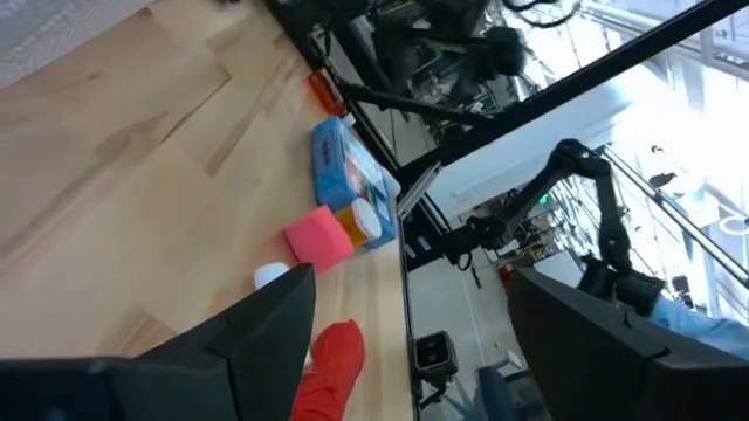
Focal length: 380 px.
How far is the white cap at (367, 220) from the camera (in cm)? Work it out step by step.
Actual size ≈ 4.9 cm
Opposite edges: (356, 200), (377, 238)
Size in the image = sqrt((377 - 356)^2 + (238 - 200)^2) = 43 px
Depth = focal length * actual size / size in the image = 380 * 4.9 / 43 = 43.3 cm
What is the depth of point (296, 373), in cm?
8.9
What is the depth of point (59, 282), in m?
0.185
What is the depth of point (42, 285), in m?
0.178
